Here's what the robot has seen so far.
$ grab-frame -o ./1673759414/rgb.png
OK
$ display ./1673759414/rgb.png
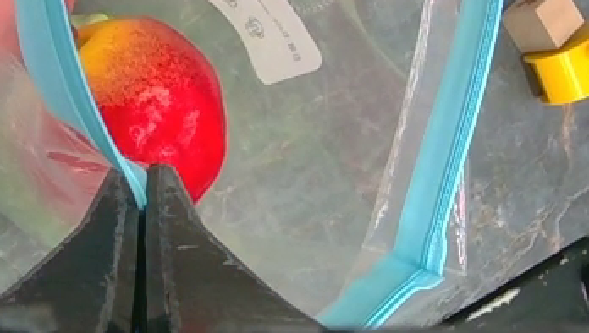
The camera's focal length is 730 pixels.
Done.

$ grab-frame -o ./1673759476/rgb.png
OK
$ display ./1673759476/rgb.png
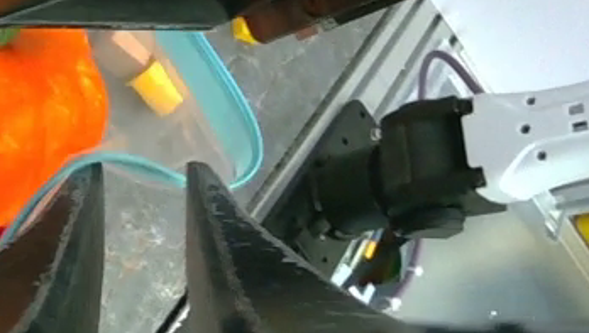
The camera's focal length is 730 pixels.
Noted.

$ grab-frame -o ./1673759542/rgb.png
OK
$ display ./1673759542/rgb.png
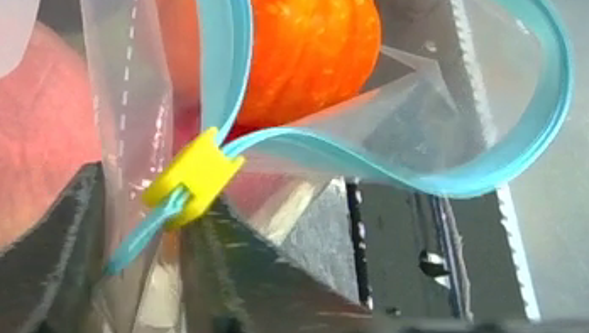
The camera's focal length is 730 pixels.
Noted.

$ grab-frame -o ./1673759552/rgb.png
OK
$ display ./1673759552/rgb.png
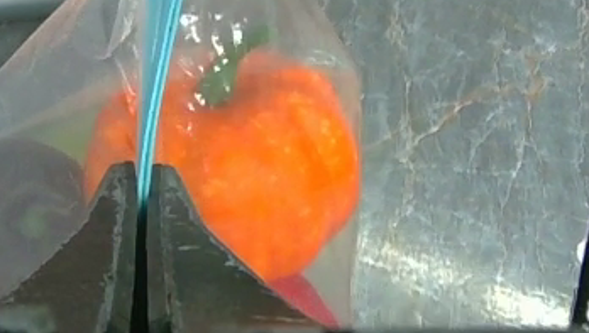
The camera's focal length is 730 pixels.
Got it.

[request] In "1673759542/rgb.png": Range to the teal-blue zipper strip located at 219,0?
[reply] Close to 13.5 centimeters.
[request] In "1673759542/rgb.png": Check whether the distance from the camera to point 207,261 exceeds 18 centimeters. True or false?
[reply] False.
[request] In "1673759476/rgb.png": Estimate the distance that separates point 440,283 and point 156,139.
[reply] Best guess: 31.9 centimeters.
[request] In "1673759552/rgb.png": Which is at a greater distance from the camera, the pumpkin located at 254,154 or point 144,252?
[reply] I'd go with the pumpkin located at 254,154.
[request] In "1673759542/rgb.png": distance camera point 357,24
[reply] 23.0 centimeters from the camera.
